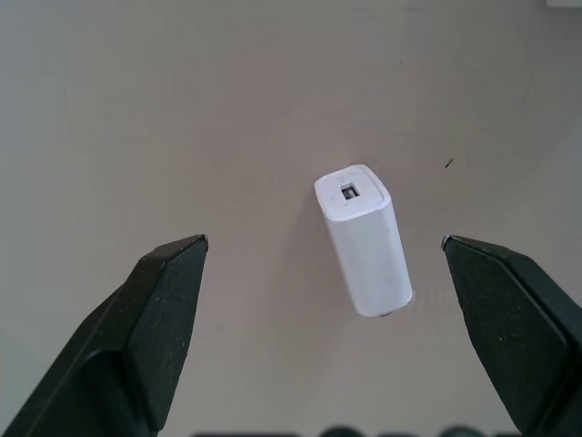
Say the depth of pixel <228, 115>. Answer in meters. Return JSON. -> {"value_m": 0.137}
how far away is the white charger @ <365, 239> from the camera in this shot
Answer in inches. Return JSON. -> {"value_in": 4.7}
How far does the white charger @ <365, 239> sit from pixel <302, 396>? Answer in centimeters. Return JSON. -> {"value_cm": 14.6}
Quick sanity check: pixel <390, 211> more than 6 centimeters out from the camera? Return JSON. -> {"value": true}
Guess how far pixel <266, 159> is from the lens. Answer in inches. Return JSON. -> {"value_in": 5.8}
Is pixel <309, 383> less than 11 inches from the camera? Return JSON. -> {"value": true}
